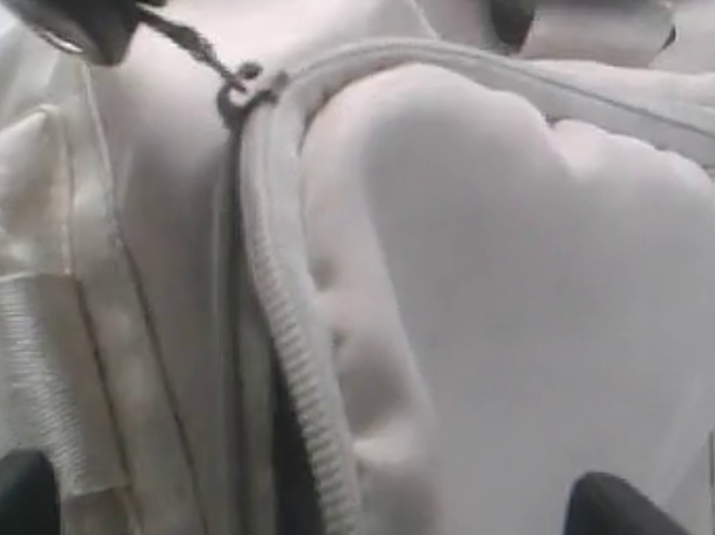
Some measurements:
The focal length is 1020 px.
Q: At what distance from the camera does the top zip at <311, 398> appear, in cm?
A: 13.2
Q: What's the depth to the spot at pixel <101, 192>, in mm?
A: 178
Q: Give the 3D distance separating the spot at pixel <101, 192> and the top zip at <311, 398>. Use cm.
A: 6.7
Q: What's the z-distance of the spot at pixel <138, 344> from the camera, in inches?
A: 6.7
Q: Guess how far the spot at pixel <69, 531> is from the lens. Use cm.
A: 15.9
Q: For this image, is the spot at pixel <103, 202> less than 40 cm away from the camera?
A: Yes.
